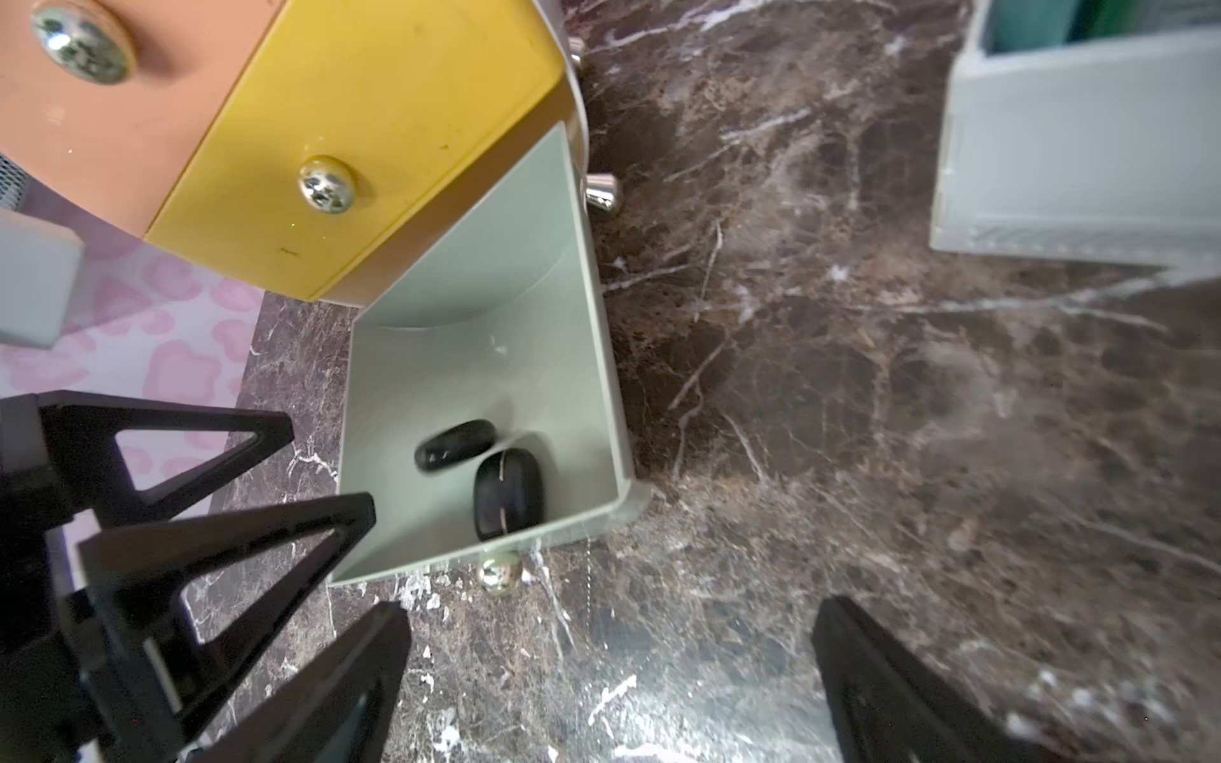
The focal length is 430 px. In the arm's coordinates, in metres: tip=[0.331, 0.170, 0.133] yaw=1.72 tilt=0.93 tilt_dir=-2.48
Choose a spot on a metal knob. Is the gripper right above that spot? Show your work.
Metal knob: pixel (324, 178)
Spot straight below the gripper: (754, 581)
Offset right in the picture ≈ -0.132 m
Offset up in the picture ≈ 0.156 m
Picture right, in the arm's axes = (cos(yaw), sin(yaw)) = (cos(1.72), sin(1.72)) = (-0.149, 0.989)
Picture up, in the arm's axes = (-sin(yaw), cos(yaw)) = (-0.989, -0.149)
Move = offset right × picture right + offset up × picture up = -0.132 × (-0.149, 0.989) + 0.156 × (-0.989, -0.149) = (-0.135, -0.154) m
Goal = tip + move = (0.331, 0.170) + (-0.135, -0.154) = (0.196, 0.016) m
Distance to move = √((-0.135)² + (-0.154)²) = 0.205 m
Lined up (within 0.02 m)? 0.205 ≥ 0.02, so no
